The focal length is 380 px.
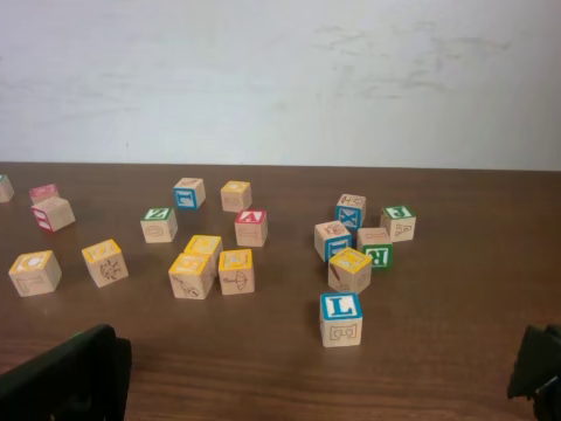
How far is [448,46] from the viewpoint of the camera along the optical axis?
518mm

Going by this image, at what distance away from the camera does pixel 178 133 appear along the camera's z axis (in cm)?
64.0

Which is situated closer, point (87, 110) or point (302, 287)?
point (302, 287)

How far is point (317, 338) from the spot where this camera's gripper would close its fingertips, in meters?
0.230

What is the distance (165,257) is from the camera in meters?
0.427

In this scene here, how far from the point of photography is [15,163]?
27.79 inches

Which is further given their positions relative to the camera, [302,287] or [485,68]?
[485,68]

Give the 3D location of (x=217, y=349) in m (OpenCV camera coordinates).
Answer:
(-0.050, 0.112, 0.310)

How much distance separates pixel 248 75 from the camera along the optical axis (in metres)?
0.579

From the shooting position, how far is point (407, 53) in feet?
1.742

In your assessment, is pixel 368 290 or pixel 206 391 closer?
pixel 206 391

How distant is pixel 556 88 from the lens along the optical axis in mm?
522

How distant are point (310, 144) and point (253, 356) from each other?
1.296 ft

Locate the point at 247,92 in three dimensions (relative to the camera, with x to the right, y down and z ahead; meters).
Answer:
(-0.051, -0.182, 0.592)

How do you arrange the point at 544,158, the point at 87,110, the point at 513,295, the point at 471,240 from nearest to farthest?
the point at 513,295 → the point at 471,240 → the point at 544,158 → the point at 87,110

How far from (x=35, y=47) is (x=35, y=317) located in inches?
17.69

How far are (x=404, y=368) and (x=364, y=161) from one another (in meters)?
0.398

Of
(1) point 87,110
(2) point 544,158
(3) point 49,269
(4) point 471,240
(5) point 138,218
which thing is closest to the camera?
(3) point 49,269

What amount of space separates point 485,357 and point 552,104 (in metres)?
0.442

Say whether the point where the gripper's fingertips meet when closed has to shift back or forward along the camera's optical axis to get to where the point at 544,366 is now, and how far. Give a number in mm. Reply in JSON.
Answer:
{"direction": "back", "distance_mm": 20}

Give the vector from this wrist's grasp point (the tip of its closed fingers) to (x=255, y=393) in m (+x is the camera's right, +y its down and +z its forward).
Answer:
(-0.024, 0.096, 0.178)

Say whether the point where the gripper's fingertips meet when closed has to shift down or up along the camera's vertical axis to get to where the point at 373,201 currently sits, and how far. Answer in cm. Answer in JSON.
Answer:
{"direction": "up", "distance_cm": 4.6}

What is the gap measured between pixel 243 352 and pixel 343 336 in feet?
0.264

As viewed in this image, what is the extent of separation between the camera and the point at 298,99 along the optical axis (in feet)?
1.924

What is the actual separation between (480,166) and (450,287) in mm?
324

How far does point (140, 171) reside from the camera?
2.106ft

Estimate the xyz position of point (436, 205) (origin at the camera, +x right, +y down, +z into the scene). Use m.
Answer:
(0.210, -0.007, 0.496)
